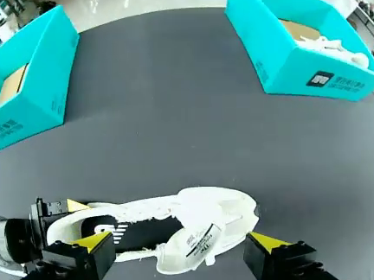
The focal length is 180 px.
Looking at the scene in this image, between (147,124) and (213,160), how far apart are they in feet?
0.42

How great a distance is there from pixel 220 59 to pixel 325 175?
0.33m

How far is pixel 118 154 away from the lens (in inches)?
11.77

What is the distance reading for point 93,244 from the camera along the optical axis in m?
0.07

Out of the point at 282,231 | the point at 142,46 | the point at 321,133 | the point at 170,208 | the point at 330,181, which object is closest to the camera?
the point at 170,208

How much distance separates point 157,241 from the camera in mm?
254

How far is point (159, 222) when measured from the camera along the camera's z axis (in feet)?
0.86

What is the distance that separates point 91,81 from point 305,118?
46.5cm

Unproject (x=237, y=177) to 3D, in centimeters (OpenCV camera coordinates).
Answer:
(8.4, 6.1, 28.9)

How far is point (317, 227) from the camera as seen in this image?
0.26 m

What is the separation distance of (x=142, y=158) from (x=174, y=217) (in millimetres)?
110

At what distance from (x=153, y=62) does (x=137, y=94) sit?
0.09 meters

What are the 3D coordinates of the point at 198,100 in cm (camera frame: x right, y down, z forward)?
(2.2, -7.3, 33.1)

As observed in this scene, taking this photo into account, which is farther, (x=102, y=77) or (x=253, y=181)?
(x=102, y=77)

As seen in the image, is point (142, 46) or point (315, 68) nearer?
point (315, 68)

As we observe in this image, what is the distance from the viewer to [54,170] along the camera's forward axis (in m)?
0.29

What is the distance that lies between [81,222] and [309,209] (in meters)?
0.40

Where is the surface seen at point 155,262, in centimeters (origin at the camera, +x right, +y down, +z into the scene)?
(-4.9, 19.6, 24.3)

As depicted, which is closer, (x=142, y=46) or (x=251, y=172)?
(x=251, y=172)

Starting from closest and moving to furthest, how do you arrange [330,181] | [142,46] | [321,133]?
1. [330,181]
2. [321,133]
3. [142,46]

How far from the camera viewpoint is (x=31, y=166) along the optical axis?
29.0 centimetres

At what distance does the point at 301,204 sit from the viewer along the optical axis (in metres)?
0.28

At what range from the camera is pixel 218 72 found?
1.157 ft
